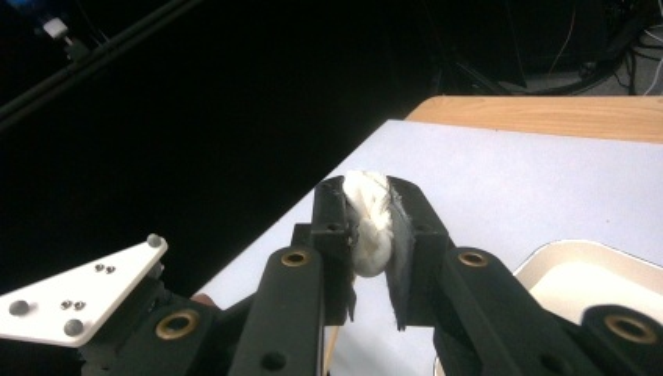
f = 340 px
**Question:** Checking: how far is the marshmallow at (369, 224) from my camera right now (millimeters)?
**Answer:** About 92 mm

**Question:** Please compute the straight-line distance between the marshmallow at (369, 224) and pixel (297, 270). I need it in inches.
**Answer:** About 1.2 in

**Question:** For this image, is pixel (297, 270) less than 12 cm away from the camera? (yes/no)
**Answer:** Yes

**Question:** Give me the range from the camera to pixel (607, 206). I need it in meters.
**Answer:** About 0.266 m

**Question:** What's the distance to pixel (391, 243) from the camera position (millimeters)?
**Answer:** About 91 mm

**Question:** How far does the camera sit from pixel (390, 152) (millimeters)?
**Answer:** About 494 mm

